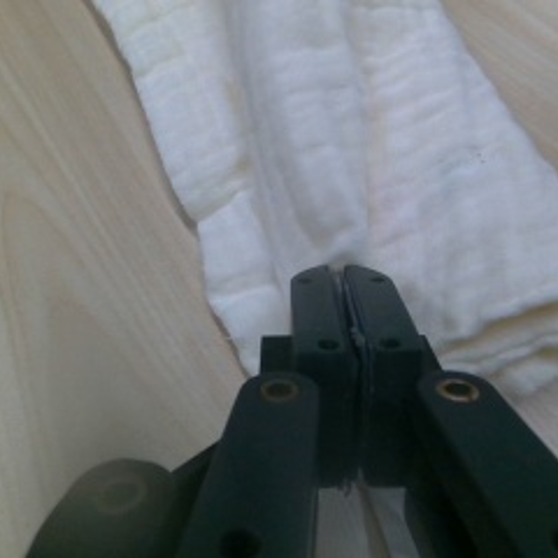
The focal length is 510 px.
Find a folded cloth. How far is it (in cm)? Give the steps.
Pixel: (382, 149)
Opposite edges: (201, 238), (512, 120)
Size in the image = √((512 - 201)² + (238 - 120)²) = 333 px
True size ≈ 7.2 cm
Depth = focal length · true size / size in the image = 510 · 7.2 / 333 = 11.0 cm
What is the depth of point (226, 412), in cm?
11.2
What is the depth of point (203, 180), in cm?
12.4
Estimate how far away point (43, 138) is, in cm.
15.7
